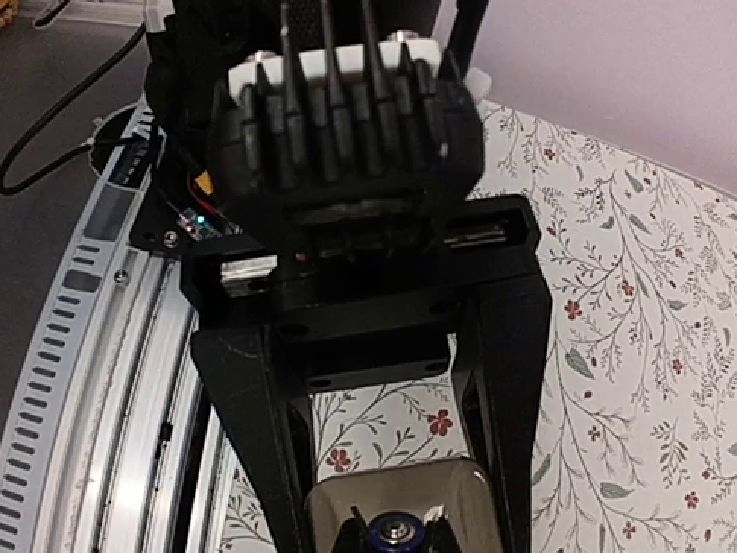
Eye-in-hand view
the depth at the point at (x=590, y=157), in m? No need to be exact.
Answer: About 0.53 m from the camera.
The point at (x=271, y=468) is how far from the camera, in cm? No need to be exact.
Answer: The camera is 12 cm from the point at (x=271, y=468).
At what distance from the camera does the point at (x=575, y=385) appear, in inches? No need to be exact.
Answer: 15 in or so.
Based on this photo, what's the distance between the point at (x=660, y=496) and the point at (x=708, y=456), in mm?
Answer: They're about 76 mm apart.
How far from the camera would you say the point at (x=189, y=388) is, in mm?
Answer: Roughly 328 mm.
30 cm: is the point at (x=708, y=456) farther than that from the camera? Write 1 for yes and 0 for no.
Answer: 1
